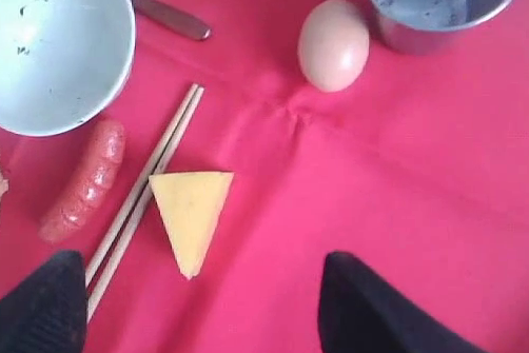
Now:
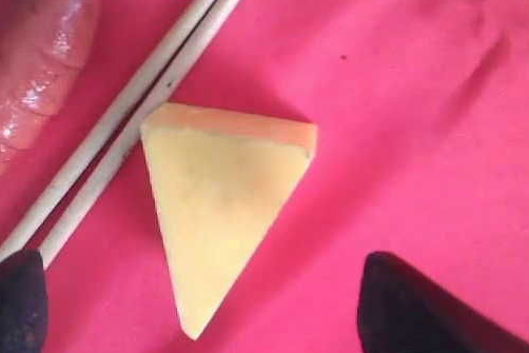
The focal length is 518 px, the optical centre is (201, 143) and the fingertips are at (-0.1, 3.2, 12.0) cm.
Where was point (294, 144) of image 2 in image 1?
[218, 170]
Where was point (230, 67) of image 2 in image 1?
[189, 154]
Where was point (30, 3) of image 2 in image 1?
[94, 137]
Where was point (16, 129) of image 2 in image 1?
[92, 196]
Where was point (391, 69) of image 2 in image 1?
[259, 140]
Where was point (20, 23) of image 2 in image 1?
[90, 146]
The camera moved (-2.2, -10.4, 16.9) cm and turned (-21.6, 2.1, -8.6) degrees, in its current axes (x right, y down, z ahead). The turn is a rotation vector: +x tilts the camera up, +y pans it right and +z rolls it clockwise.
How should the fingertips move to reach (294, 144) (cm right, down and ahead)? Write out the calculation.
Same point in image 1: (218, 170)
Lens distortion: small
Corrected for the turn = (218, 170) rotated by (21.6, -2.1, 8.6) degrees = (210, -30)
Parallax in y = -30 - 144 = -174 px
Pixels from centre = -30 - 143 = -173 px
Depth = (focal length × move down - pixels from centre × move ahead) / parallax = (518 × (-10.4) - (-173) × 16.9) / (-174) = (-5387.2 - (-2923.7)) / (-174) = -2463.5 / (-174) = 14.2 cm
Right of the camera = (x - centre x) × depth / focal length = (294 - 201) × 14.2 / 518 = 2.5 cm
Down from the camera = (y - centre y) × depth / focal length = (144 - 143) × 14.2 / 518 = 0.0 cm
From the fingertips = (right, down, depth) - fingertips = (2.5, 0.0, 14.2) - (-0.1, 3.2, 12.0) = (2.6, -3.2, 2.2) cm
Between the fingers? no
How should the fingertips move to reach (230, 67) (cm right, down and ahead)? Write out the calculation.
Same point in image 1: (189, 154)
Lens distortion: small
Corrected for the turn = (189, 154) rotated by (21.6, -2.1, 8.6) degrees = (182, -52)
Parallax in y = -52 - 67 = -119 px
Pixels from centre = -52 - 143 = -195 px
Depth = (focal length × move down - pixels from centre × move ahead) / parallax = (518 × (-10.4) - (-195) × 16.9) / (-119) = (-5387.2 - (-3295.5)) / (-119) = -2091.7 / (-119) = 17.6 cm
Right of the camera = (x - centre x) × depth / focal length = (230 - 201) × 17.6 / 518 = 1.0 cm
Down from the camera = (y - centre y) × depth / focal length = (67 - 143) × 17.6 / 518 = -2.6 cm
From the fingertips = (right, down, depth) - fingertips = (1.0, -2.6, 17.6) - (-0.1, 3.2, 12.0) = (1.1, -5.8, 5.6) cm
Between the fingers? no
